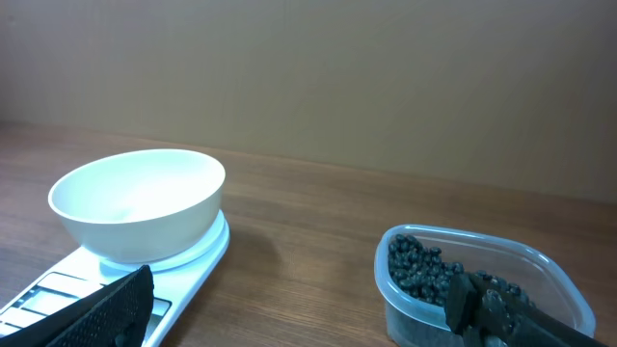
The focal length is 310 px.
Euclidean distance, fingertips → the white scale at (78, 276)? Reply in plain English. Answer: The fingertips are 318 mm from the white scale at (78, 276).
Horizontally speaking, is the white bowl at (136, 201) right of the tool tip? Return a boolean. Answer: False
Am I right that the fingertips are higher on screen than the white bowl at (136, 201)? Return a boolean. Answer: False.
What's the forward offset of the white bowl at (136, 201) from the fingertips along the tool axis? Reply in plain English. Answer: Around 268 mm forward.
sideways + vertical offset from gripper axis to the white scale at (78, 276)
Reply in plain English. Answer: The alignment correction needed for the white scale at (78, 276) in the end effector's frame is 227 mm left and 150 mm down.
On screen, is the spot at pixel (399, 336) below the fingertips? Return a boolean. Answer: True.
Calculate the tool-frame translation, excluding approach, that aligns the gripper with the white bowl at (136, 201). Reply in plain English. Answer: To center the white bowl at (136, 201) on the tool axis, the gripper moves 215 mm left and 125 mm down.
